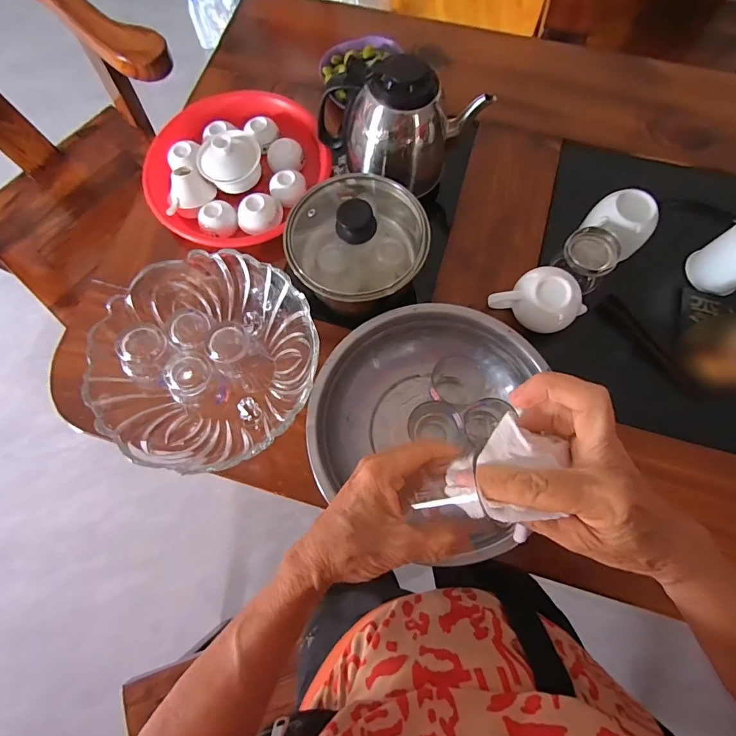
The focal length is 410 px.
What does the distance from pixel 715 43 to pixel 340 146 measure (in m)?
1.311

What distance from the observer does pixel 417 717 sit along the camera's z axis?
27.0 centimetres

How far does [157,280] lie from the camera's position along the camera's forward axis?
0.469 meters

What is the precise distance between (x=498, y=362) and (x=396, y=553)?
0.280 m

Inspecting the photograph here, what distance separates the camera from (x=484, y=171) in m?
0.585

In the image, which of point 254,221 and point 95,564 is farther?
point 95,564

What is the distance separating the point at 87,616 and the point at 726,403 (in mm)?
1474

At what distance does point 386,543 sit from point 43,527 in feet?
4.314

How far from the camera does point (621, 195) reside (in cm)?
49.7

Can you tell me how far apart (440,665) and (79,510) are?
1.221 m

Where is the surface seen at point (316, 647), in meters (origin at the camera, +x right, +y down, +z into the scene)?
(-0.061, 0.332, 0.488)

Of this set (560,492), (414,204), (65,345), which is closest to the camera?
(560,492)

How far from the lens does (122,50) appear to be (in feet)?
2.563

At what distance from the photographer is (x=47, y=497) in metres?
1.166

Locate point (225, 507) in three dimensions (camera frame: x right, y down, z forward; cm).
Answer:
(-38.5, 37.5, 110.9)

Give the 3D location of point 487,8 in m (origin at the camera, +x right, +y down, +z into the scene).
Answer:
(0.389, -1.173, 1.343)

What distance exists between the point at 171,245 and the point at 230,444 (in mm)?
343

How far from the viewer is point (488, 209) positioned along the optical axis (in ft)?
1.855

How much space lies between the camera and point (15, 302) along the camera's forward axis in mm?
1422

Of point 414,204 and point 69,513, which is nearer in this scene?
point 414,204

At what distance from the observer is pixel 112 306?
440mm

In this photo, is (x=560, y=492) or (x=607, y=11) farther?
(x=607, y=11)

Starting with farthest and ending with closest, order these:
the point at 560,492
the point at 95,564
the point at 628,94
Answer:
the point at 95,564 > the point at 628,94 > the point at 560,492
